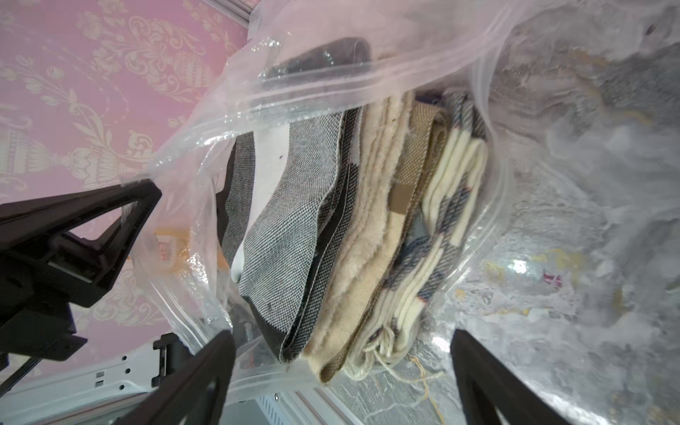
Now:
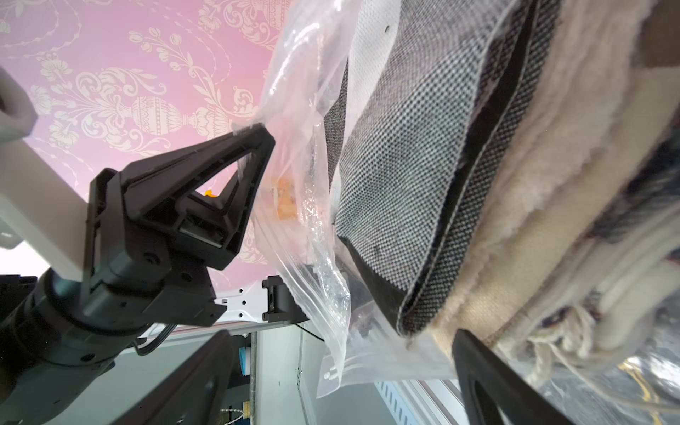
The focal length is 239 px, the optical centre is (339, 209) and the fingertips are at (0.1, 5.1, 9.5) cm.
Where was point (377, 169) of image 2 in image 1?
[270, 253]
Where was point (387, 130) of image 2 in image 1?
[275, 233]
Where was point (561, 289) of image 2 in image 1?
[376, 318]
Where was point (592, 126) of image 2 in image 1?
[377, 234]
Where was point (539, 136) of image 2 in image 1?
[357, 236]
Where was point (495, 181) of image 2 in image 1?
[335, 261]
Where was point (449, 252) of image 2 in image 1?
[312, 304]
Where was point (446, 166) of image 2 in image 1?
[308, 255]
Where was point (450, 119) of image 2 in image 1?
[308, 233]
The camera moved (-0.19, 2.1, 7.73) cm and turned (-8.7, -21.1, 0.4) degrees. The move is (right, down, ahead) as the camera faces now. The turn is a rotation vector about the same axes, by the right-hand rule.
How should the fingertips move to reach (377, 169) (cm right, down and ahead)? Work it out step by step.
In image 1: (270, 253)
Lens distortion: small, but non-square pixels can throw off triangulation
Estimated depth ≈ 11.5 cm
Right of the camera = (x - centre x) × depth / focal length = (377 - 339) × 11.5 / 239 = 1.8 cm
Down from the camera = (y - centre y) × depth / focal length = (169 - 209) × 11.5 / 239 = -1.9 cm
From the fingertips = (right, down, depth) - fingertips = (1.8, -1.9, 11.5) - (0.1, 5.1, 9.5) = (1.7, -7.0, 2.0) cm
Between the fingers? no
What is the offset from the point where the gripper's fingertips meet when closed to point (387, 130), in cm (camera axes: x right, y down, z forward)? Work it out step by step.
In image 1: (275, 233)
Lens distortion: small, but non-square pixels can throw off triangulation
Estimated depth ≈ 10.6 cm
Right of the camera ≈ 2.1 cm
Down from the camera ≈ -3.3 cm
From the fingertips = (right, down, depth) - fingertips = (2.1, -3.3, 10.6) - (0.1, 5.1, 9.5) = (2.0, -8.4, 1.1) cm
Between the fingers? no
